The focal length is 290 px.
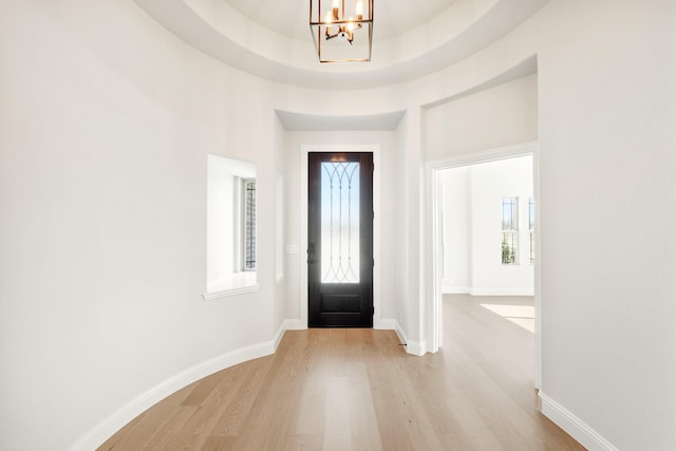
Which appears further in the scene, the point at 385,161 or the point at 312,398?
the point at 385,161

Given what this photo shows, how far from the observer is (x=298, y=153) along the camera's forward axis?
4070mm

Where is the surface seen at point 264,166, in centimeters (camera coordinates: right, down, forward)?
(-83, -67, 327)

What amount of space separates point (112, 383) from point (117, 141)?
1.64 m

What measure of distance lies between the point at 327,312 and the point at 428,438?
2323mm

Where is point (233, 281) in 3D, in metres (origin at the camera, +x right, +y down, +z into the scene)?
(-1.21, 0.65, 3.36)

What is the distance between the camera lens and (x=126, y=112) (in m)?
2.02

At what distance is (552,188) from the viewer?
81.6 inches

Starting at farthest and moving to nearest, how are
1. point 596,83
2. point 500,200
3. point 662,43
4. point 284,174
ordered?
1. point 500,200
2. point 284,174
3. point 596,83
4. point 662,43

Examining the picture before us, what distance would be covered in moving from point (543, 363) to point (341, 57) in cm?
348

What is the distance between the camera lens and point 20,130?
1408 millimetres

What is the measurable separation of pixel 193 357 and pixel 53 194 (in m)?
1.75

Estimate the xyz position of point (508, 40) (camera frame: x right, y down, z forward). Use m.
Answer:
(1.44, -1.56, 2.43)

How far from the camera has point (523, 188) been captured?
20.5 feet

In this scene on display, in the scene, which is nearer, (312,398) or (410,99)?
(312,398)

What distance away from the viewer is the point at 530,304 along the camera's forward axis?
538 centimetres

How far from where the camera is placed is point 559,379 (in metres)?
2.03

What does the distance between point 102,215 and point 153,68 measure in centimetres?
124

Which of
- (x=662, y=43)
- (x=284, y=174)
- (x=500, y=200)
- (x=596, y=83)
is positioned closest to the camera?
(x=662, y=43)

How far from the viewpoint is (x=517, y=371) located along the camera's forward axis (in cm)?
282

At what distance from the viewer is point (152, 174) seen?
7.34ft

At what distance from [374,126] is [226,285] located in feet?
8.93

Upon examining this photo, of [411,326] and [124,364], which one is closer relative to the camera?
[124,364]
